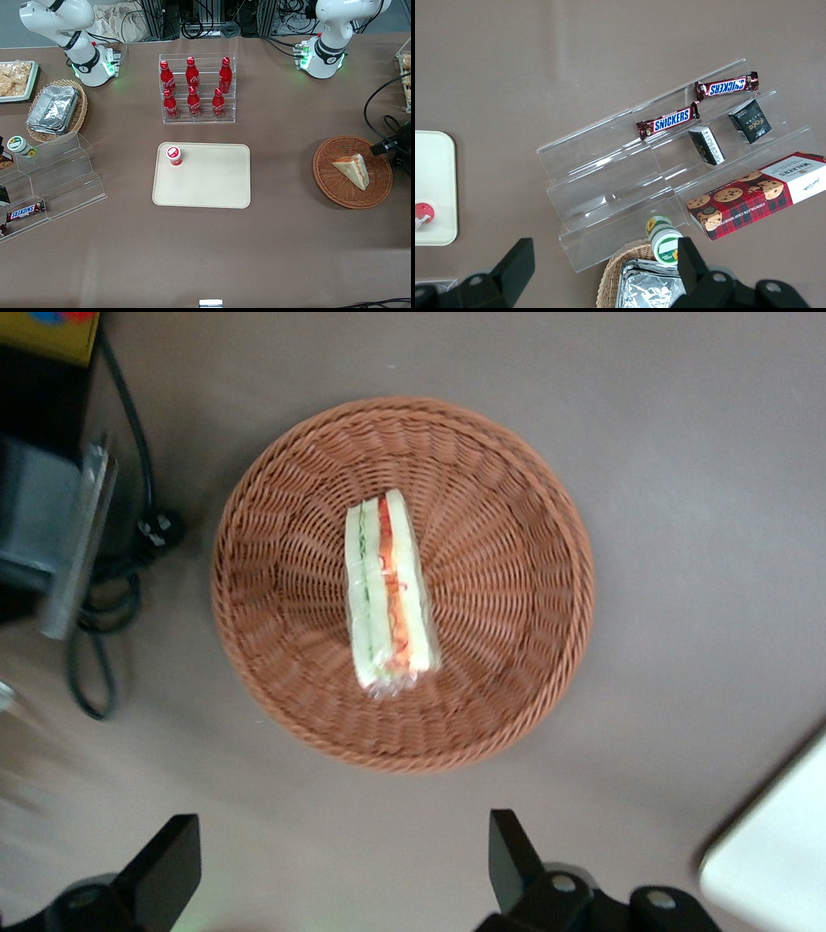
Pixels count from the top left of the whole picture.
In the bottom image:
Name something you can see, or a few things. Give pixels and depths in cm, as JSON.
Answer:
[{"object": "basket", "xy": [517, 505], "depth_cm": 38.3}, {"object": "ungrasped sandwich", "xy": [387, 598], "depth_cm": 33.4}]

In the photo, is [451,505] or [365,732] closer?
[451,505]

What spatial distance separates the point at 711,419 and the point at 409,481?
23.3cm

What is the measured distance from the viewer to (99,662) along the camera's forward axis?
0.477 m

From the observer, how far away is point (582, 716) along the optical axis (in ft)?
1.492

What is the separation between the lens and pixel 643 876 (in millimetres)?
501

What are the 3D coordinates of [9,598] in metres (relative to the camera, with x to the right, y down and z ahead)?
(-0.333, -0.025, 0.408)

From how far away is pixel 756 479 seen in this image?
1.256ft

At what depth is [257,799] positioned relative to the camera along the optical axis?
512 millimetres

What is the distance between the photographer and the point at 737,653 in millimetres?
425

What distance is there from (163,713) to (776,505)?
569mm

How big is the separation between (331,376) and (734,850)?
1.844 ft

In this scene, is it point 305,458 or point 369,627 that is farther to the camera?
point 305,458

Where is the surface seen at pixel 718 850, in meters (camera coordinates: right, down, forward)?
(0.292, 0.213, 0.479)

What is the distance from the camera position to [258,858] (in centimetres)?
53.4

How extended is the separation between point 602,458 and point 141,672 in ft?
1.486

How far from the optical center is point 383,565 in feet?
1.137

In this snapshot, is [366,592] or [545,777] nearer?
[366,592]
